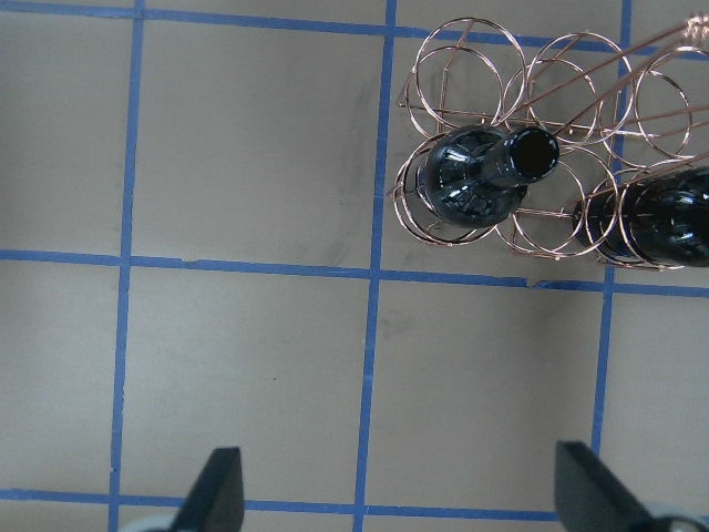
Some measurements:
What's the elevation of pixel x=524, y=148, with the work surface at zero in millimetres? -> 253 mm
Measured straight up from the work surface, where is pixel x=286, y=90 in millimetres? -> 0 mm
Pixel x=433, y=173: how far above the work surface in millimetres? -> 155 mm
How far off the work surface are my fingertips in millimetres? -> 353 mm
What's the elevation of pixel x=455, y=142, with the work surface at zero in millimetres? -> 164 mm
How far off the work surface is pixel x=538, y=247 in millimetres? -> 17 mm
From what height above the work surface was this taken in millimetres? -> 509 mm
